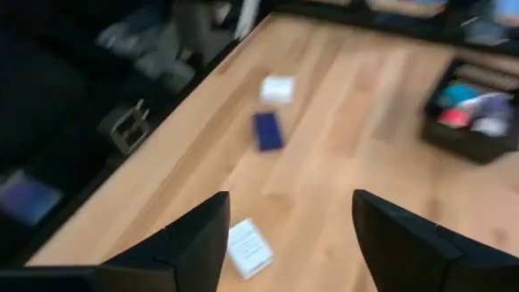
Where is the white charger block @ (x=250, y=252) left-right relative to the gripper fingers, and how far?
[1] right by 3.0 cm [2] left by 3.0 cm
[2]

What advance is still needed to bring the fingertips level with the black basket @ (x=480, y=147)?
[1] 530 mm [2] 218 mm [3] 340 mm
[2]

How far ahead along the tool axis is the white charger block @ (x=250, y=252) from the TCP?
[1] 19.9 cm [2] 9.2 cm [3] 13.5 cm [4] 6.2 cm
[3]

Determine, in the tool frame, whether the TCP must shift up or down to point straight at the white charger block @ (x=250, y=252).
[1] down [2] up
[1]

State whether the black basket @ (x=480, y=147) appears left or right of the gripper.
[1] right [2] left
[1]

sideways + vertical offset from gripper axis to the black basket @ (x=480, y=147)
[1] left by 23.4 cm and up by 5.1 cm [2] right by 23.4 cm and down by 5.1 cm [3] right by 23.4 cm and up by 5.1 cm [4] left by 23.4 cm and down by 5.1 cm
[2]

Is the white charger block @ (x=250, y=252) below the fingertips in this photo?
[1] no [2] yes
[2]

